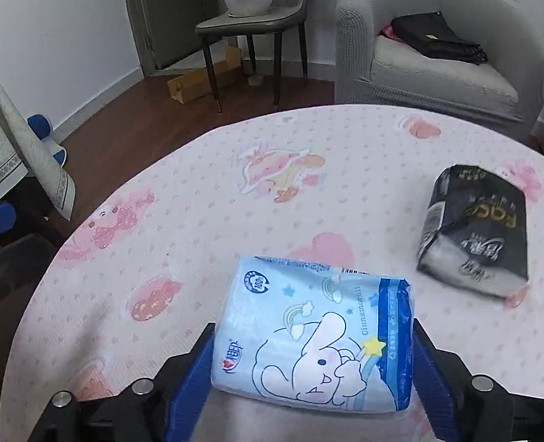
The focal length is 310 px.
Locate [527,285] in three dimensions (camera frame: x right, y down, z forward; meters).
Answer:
(0.133, 0.032, 0.115)

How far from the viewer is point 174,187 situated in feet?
0.63

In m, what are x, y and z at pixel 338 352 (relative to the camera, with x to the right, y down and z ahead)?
(0.022, 0.045, 0.095)

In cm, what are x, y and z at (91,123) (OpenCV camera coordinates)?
(-116.0, -62.9, 161.0)

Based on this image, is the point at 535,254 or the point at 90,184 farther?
the point at 90,184

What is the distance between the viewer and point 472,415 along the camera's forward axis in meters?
0.05

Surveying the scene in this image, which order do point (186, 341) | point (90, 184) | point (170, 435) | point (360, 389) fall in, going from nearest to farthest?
point (170, 435), point (360, 389), point (186, 341), point (90, 184)

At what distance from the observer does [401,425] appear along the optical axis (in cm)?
8.7

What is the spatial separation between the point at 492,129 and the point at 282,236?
92.7 cm

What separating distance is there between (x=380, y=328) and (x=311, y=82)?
1.59 m

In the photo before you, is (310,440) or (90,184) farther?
(90,184)

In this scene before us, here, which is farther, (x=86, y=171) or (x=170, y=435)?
(x=86, y=171)

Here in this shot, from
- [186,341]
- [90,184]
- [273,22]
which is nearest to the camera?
[186,341]

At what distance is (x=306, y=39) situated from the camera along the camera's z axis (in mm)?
1361

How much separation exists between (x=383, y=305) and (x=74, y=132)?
81.46 inches

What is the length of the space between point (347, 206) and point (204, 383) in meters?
0.12

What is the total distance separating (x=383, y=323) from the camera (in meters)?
0.10

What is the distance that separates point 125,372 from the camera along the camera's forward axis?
0.11 m

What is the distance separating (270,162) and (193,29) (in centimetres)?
258.8

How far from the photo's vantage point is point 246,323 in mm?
107

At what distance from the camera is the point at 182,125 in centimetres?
131.9

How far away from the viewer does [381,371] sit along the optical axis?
8.9cm

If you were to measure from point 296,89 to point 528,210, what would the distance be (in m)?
1.45
